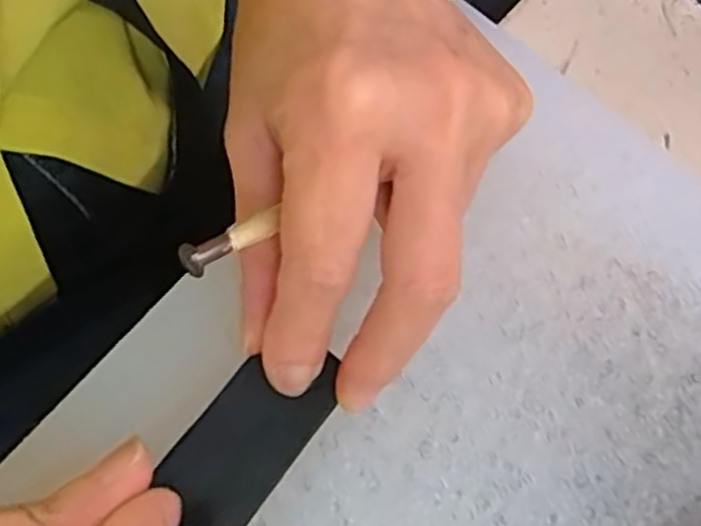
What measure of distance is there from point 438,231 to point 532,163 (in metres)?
0.071

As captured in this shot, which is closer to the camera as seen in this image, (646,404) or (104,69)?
(646,404)

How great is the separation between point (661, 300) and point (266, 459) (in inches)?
4.71

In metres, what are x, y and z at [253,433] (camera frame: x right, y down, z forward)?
(-0.024, 0.044, 0.188)

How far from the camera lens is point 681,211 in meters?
0.205

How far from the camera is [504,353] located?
197 mm

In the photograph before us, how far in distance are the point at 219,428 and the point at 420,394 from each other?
0.176 feet

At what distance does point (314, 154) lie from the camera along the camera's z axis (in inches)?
5.86

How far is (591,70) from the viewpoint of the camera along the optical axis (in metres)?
0.235

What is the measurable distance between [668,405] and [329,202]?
11.7 centimetres

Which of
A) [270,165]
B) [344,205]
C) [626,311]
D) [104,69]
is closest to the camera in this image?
[344,205]

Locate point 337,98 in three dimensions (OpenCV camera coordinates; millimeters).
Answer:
(-3, -34, 142)

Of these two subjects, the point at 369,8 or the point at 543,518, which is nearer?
the point at 369,8

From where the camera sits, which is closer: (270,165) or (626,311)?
(270,165)

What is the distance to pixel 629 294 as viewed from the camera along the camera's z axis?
0.653ft

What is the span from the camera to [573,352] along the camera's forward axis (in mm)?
196

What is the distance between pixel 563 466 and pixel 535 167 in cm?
8.6

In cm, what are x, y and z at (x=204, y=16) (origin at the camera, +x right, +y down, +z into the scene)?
(-7.1, -12.1, 34.0)

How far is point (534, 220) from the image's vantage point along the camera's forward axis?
205 millimetres

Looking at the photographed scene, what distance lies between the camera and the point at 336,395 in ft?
0.614

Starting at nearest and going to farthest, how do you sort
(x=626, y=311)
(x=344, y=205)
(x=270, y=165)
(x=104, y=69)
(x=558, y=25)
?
(x=344, y=205), (x=270, y=165), (x=626, y=311), (x=558, y=25), (x=104, y=69)

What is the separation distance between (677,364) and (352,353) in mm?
94

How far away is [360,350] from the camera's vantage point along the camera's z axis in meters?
0.175
